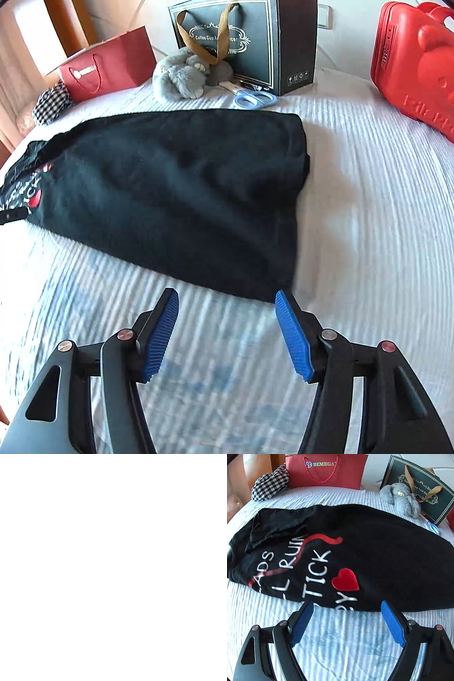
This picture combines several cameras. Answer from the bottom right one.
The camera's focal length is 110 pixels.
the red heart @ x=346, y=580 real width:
0.03 metres
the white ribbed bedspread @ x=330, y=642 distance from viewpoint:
0.12 metres
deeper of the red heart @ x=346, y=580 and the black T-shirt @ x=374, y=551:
the black T-shirt
